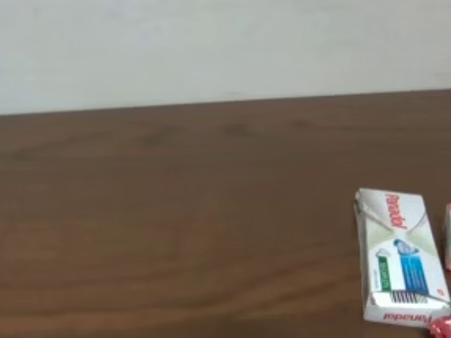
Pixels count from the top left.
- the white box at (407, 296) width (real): 5.2cm
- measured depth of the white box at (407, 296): 31.3cm
